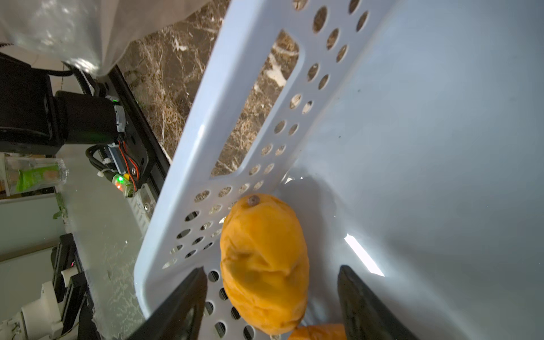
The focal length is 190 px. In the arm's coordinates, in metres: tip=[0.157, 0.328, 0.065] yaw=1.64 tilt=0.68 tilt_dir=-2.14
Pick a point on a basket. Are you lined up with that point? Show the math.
Basket: at (227, 83)
Where the gripper would land, going straight down: (275, 274)
Offset right in the picture: about -0.001 m
Offset up in the picture: about 0.080 m
Picture right, in the arm's axes = (cos(yaw), sin(yaw)) = (cos(1.64), sin(1.64)) = (-0.069, 0.998)
Picture up, in the arm's axes = (-sin(yaw), cos(yaw)) = (-0.998, -0.069)
Move = offset right * picture right + offset up * picture up = -0.001 * (-0.069, 0.998) + 0.080 * (-0.998, -0.069) = (-0.080, -0.007) m
Goal = tip + move = (0.157, 0.328) + (-0.080, -0.007) = (0.077, 0.321) m
Length of the move = sqrt((-0.080)^2 + (-0.007)^2) = 0.080 m
Lined up (within 0.02 m)? 0.080 >= 0.02, so no
